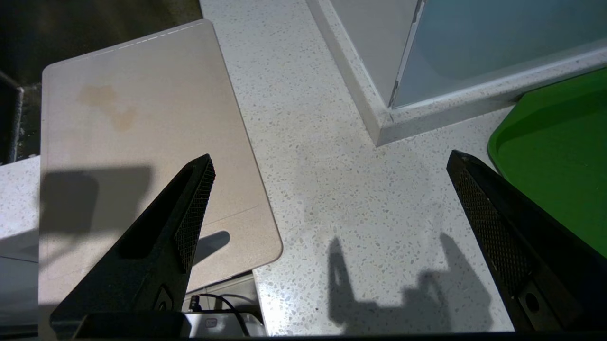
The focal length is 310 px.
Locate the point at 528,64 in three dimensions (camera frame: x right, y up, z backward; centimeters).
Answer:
(25.0, 11.8, -33.3)

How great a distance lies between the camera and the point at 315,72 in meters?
0.414

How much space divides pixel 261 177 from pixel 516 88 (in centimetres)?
30.5

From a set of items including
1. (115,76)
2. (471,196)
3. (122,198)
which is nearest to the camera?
(471,196)

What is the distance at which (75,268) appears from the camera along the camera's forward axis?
12.55 inches

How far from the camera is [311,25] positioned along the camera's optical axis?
0.453 m

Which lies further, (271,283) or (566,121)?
(566,121)

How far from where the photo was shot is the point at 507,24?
10.57 inches

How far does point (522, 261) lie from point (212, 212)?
30.1 centimetres

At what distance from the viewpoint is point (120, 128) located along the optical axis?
15.43 inches

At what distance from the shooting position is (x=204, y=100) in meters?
0.403

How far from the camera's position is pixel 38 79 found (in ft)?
2.354

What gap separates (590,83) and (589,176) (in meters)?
0.111

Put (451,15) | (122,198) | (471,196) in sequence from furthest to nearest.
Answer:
(122,198) > (451,15) > (471,196)

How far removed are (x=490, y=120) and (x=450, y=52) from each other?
0.439ft

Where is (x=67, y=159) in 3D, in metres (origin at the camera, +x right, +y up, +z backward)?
(-0.292, 0.014, -0.376)

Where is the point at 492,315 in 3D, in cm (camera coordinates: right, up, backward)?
(17.3, -13.2, -27.5)

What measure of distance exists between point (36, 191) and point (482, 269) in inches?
19.55

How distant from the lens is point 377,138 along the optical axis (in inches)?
13.58

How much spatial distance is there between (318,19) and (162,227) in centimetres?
42.4

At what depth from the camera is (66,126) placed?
0.399 meters

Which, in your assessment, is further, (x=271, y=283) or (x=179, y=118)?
(x=179, y=118)
